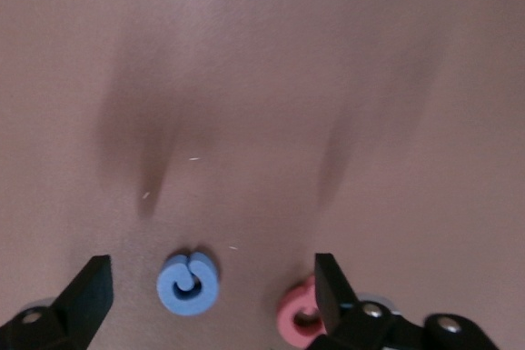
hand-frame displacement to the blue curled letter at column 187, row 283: left: 0.01 m, down: 0.02 m, forward: 0.01 m
